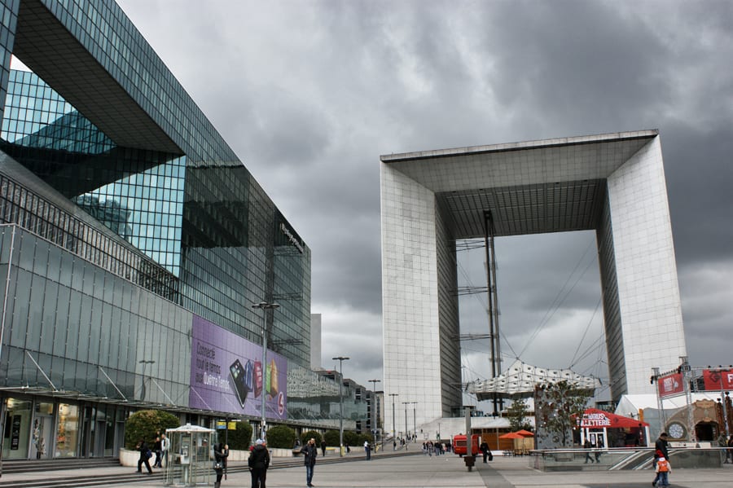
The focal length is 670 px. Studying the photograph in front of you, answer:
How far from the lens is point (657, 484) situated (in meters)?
22.0

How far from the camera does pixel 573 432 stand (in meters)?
53.3

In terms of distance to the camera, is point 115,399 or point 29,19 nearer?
point 115,399

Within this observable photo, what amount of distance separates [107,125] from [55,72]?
14263mm

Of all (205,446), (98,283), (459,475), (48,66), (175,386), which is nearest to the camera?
(205,446)

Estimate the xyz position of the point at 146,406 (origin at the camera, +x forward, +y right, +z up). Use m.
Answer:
(48.66, -15.90, -11.76)

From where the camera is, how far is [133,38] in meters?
72.2

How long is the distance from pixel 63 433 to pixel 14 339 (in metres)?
8.44

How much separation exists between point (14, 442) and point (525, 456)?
4562 centimetres

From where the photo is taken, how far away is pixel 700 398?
54.2m

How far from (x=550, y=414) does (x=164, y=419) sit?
25.3 metres

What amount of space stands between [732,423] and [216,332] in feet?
142

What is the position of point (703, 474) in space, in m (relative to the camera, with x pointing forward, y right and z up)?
(28.39, 14.18, -9.71)

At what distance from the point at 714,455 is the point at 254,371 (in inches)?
2030

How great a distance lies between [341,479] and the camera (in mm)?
30188

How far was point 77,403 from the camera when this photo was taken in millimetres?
40625

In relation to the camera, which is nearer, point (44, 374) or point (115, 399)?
point (44, 374)

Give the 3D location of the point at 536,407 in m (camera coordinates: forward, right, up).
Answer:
(45.44, 11.44, -11.03)

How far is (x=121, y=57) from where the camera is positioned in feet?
228

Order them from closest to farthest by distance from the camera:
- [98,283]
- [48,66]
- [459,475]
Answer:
[459,475] → [98,283] → [48,66]

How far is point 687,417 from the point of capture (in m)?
47.3

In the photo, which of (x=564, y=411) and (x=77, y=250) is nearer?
(x=564, y=411)

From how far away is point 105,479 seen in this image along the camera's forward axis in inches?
1121
